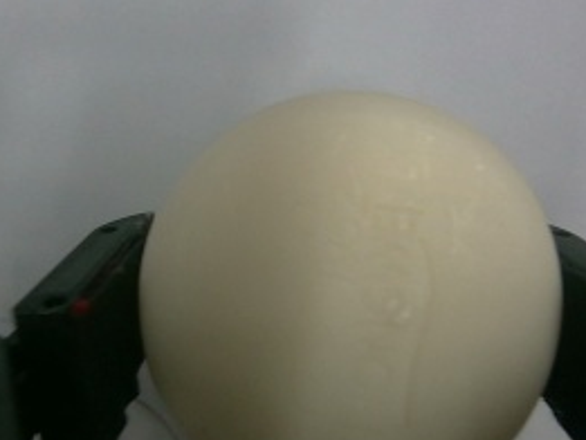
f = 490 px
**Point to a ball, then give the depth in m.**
x=353, y=299, 0.066 m

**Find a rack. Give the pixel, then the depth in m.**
Not in the image

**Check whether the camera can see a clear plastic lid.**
Nope

